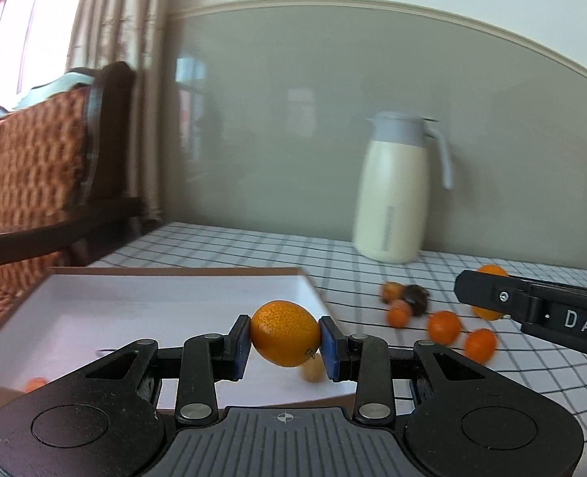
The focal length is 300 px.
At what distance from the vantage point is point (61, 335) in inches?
9.57

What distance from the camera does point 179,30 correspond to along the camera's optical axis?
23.75 inches

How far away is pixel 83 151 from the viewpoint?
522 mm

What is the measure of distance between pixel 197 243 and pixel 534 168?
0.785m

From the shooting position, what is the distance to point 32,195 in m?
0.523

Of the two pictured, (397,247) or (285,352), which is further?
(397,247)

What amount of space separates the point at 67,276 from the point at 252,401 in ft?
0.905

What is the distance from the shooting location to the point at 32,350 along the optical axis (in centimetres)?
20.8

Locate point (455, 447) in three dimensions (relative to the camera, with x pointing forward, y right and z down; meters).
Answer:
(0.044, 0.033, 0.041)

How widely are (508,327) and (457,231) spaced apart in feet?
1.106

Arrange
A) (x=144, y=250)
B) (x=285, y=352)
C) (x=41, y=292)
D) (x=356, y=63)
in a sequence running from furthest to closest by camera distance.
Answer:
(x=356, y=63) > (x=144, y=250) > (x=41, y=292) > (x=285, y=352)

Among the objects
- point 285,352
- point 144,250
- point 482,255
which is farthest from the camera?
point 482,255

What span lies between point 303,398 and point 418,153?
43.7cm

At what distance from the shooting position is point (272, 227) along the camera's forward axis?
695 mm

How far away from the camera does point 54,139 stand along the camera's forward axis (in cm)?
51.8

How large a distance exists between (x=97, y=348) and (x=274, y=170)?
51.8 cm

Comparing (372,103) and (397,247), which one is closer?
(397,247)

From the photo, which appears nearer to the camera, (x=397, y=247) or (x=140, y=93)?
(x=397, y=247)

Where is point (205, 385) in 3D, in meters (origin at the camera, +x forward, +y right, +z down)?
(0.070, -0.023, 0.038)

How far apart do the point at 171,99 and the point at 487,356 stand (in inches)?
31.27

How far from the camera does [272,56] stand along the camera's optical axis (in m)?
0.596

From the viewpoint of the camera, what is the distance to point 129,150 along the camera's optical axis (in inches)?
25.14

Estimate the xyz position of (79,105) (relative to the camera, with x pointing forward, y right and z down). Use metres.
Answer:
(0.511, -0.475, -0.305)
